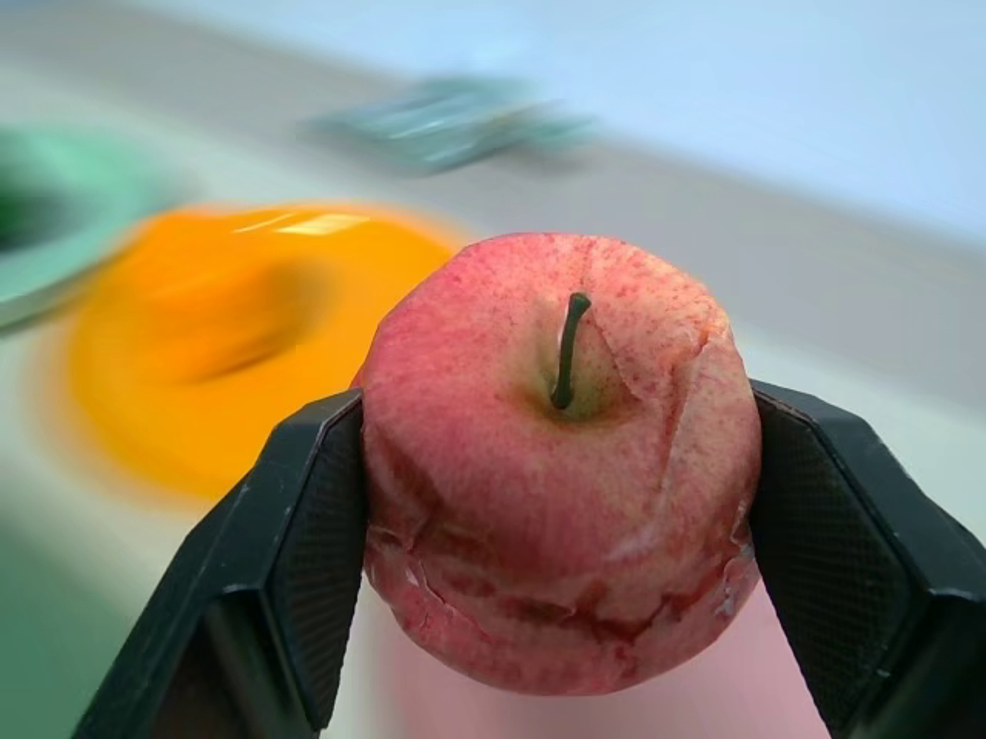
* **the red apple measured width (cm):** 5.2
